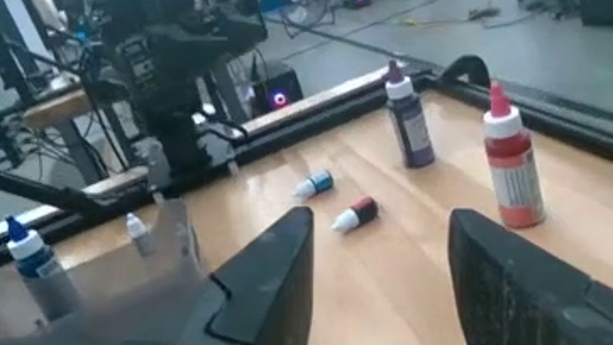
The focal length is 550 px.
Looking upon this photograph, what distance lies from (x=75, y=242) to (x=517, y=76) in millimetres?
2809

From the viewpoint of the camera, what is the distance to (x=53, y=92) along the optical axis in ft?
6.368

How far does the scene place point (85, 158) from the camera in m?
2.059

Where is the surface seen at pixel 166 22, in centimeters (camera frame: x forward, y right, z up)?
(59.1, -14.9, 16.2)

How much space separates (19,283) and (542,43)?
3.441m

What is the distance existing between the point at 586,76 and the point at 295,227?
3.048 meters

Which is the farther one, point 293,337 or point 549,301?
point 293,337

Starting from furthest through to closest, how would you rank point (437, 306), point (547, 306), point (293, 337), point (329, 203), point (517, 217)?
1. point (329, 203)
2. point (517, 217)
3. point (437, 306)
4. point (293, 337)
5. point (547, 306)

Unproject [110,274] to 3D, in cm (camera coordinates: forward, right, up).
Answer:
(52.9, -18.5, -9.7)

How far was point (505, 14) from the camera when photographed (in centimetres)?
390.1

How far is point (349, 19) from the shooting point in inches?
173.01

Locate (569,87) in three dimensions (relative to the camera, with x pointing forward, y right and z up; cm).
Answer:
(270.1, 133.4, 43.4)

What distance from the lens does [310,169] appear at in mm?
688

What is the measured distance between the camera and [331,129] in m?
0.792

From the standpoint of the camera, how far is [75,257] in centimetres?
68.8

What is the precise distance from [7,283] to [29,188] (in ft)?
0.798

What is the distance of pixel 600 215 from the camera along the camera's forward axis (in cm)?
41.8

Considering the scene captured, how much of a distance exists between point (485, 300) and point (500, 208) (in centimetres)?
38.0

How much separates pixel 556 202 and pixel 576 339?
1.412ft

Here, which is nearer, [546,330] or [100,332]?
[546,330]

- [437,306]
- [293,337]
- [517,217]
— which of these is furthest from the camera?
[517,217]

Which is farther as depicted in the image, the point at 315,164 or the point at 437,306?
the point at 315,164

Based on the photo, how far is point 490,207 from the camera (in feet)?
1.582
